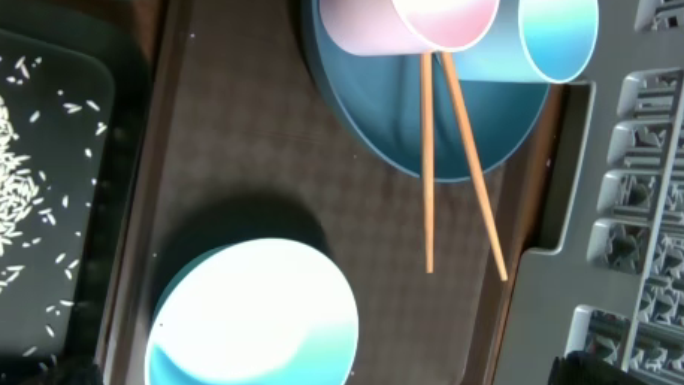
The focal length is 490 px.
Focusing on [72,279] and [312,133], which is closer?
[72,279]

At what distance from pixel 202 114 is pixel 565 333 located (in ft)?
1.068

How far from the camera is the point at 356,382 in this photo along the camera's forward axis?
345mm

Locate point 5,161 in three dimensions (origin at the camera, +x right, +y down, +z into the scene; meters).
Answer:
(-0.158, -0.014, 0.220)

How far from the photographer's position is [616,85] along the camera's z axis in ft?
1.310

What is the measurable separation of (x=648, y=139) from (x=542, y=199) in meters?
0.095

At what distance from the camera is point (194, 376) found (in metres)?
0.277

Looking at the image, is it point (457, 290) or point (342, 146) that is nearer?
point (342, 146)

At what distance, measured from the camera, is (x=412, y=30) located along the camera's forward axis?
23.1 centimetres

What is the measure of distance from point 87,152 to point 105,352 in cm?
10.3

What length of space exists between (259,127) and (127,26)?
3.43 inches

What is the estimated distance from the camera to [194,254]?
27.3 cm

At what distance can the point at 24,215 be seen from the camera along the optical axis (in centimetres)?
22.6

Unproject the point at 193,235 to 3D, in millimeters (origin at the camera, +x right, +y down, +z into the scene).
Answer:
(-84, 24, 272)

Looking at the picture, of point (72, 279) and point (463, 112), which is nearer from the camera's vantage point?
point (72, 279)

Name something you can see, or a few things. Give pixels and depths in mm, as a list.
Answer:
- black bin [100, 96]: 241 mm
- white bowl [250, 342]: 292 mm

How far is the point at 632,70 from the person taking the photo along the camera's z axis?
0.391m

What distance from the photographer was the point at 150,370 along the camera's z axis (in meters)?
0.221
